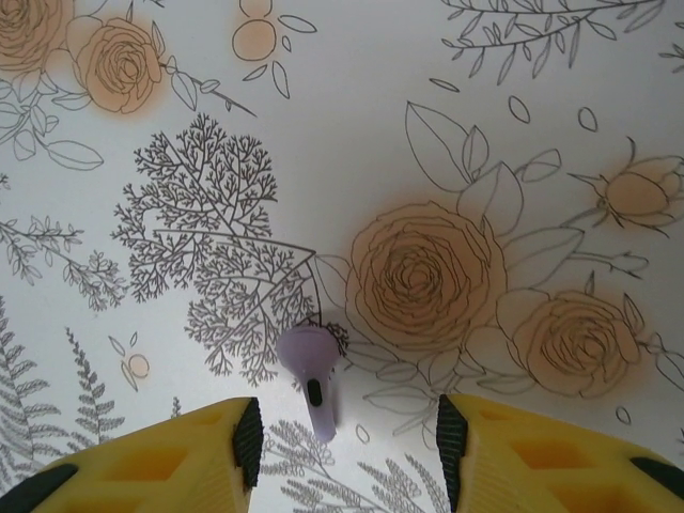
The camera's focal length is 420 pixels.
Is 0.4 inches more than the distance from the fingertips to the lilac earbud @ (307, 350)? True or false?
false
